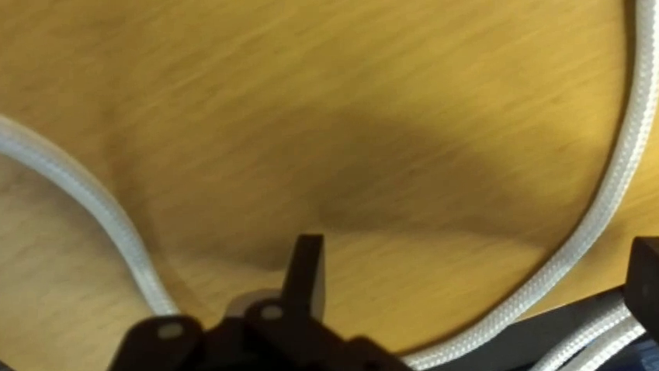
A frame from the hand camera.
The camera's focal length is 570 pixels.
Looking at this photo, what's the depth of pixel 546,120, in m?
around 0.147 m
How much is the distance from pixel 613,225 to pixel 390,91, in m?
around 0.087 m
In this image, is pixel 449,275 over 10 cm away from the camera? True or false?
true
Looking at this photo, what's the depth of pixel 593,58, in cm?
around 13.6 cm
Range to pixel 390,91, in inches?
around 5.5 in
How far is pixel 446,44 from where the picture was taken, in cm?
around 13.3 cm
